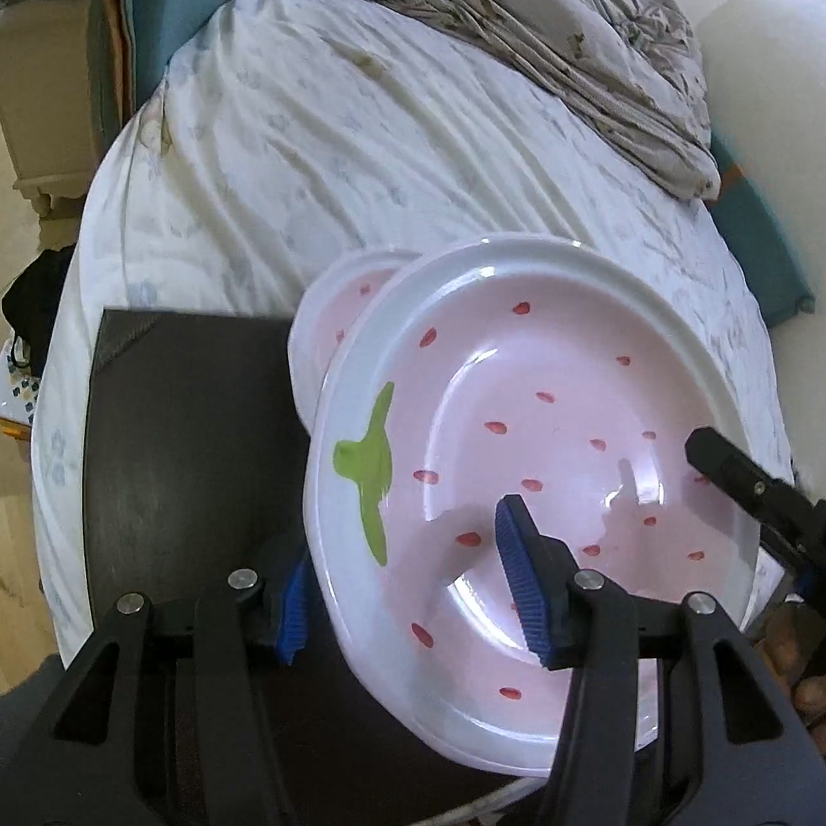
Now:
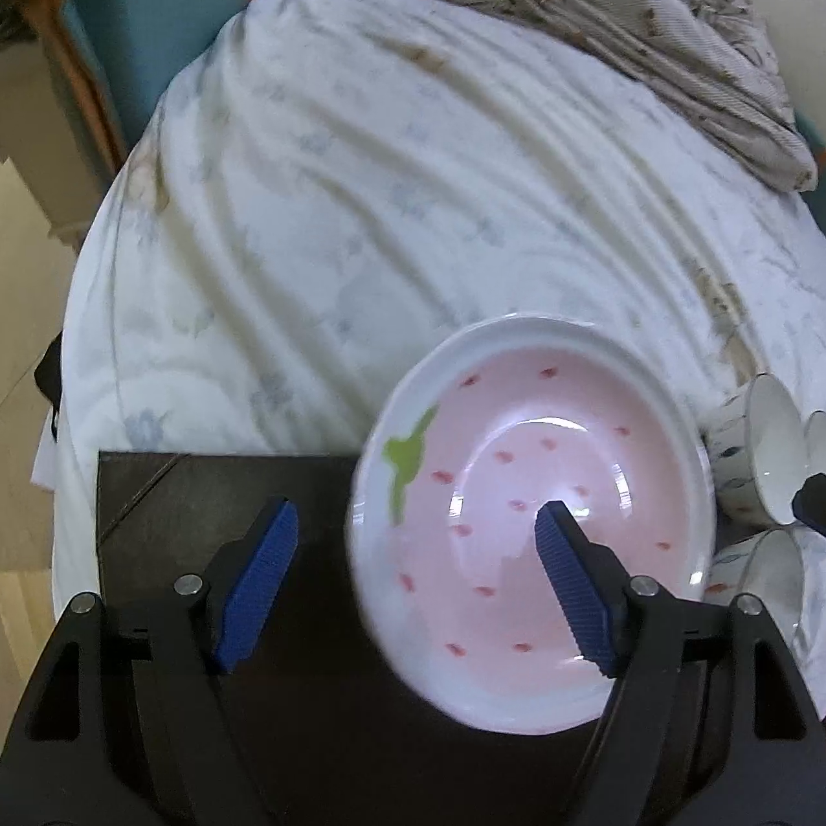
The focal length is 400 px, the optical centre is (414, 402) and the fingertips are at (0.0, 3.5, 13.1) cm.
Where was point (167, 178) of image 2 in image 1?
[171, 132]
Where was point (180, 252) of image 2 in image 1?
[177, 183]
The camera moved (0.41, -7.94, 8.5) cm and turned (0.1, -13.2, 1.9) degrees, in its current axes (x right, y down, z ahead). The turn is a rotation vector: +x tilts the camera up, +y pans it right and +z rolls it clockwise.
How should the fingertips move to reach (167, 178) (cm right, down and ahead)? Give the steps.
In image 1: (171, 132)
Lens distortion: too large to triangulate
Depth ≈ 19.1 cm
Right of the camera ≈ -16.0 cm
Down from the camera ≈ -14.4 cm
Offset = (right, down, depth) - fingertips = (-16.0, -14.4, 19.1) - (0.0, 3.5, 13.1) = (-16.0, -17.9, 6.0) cm
If I closed now, would that point be between the fingertips? no
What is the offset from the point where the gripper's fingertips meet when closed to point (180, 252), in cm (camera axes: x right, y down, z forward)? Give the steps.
In image 1: (177, 183)
Lens distortion: too large to triangulate
Depth ≈ 18.9 cm
Right of the camera ≈ -13.5 cm
Down from the camera ≈ -8.6 cm
Offset = (right, down, depth) - fingertips = (-13.5, -8.6, 18.9) - (0.0, 3.5, 13.1) = (-13.5, -12.1, 5.8) cm
If I closed now, would that point be between the fingertips? no
